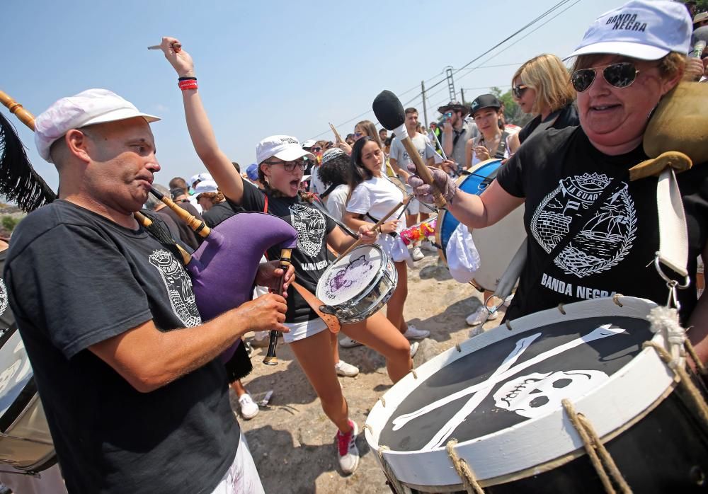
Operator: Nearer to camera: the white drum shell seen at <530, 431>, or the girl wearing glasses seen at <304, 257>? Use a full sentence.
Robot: Comparing the white drum shell seen at <530, 431> and the girl wearing glasses seen at <304, 257>, the smaller distance from the camera belongs to the white drum shell.
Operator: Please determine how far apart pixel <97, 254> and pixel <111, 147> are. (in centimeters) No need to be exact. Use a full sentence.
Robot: Measured point to point, pixel <97, 254> and pixel <111, 147> are 27 cm apart.
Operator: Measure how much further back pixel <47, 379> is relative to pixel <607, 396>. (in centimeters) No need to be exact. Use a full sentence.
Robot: Compared with pixel <607, 396>, pixel <47, 379> is farther from the lens by 24 cm.
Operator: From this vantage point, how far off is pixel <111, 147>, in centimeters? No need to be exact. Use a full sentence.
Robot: From where the picture was taken, pixel <111, 147> is about 103 cm away.
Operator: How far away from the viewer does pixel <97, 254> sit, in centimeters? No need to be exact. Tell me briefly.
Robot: The camera depth at pixel <97, 254> is 92 cm.
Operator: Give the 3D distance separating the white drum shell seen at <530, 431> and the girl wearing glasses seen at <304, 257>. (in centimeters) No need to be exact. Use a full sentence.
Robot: Going straight from the white drum shell seen at <530, 431> to the girl wearing glasses seen at <304, 257> covers 119 cm.
